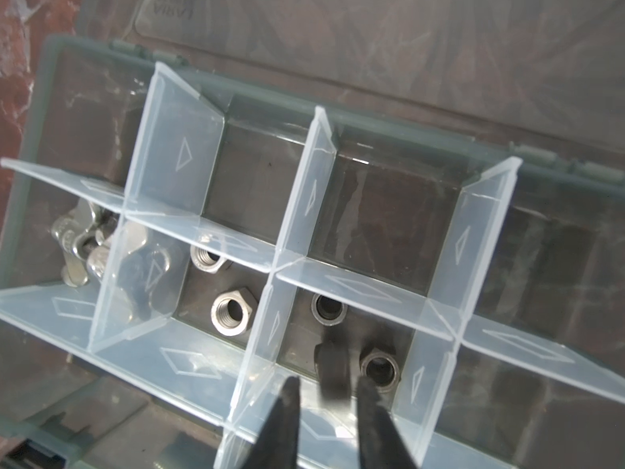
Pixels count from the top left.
Camera-to-point at (x=570, y=90) range? No need to be exact. Spell it out.

Thirteen centimetres

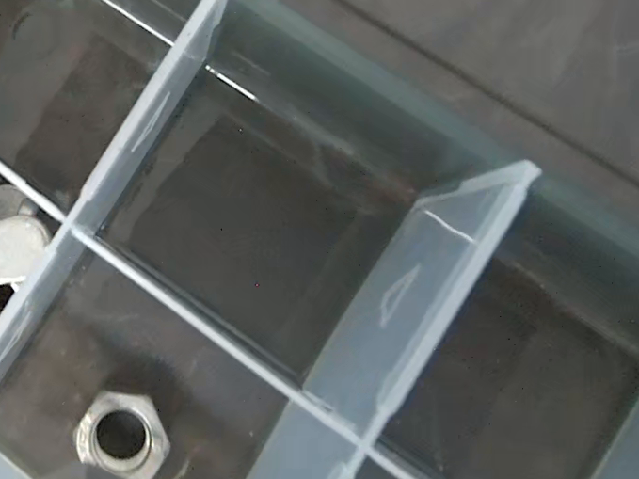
Camera-to-point at (x=73, y=381) range? No need to be exact. Spell it out.

Eighteen centimetres

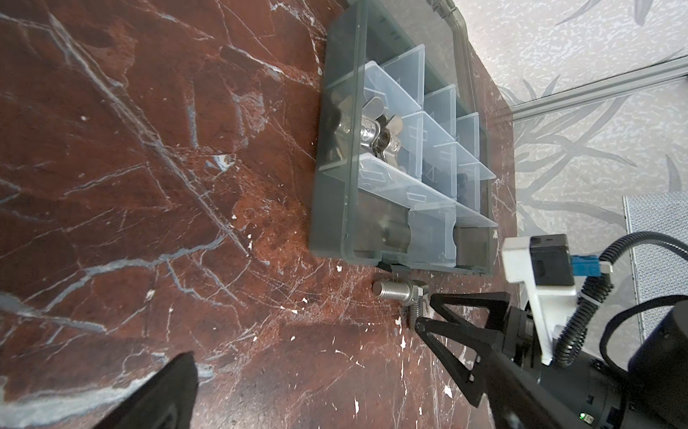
Camera-to-point at (x=490, y=360) range? No need to be exact. Spell it out.

Nine centimetres

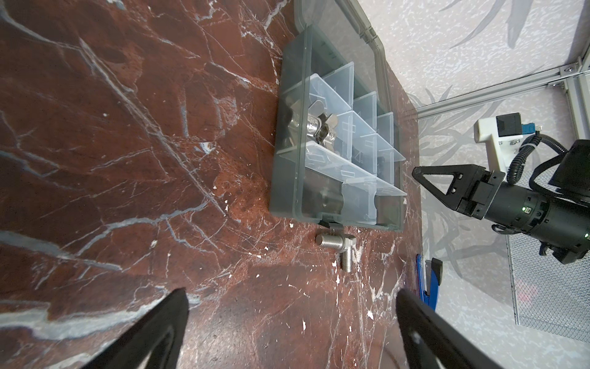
Camera-to-point at (x=378, y=356) range? No need to be exact. Spell it out.

Thirty-nine centimetres

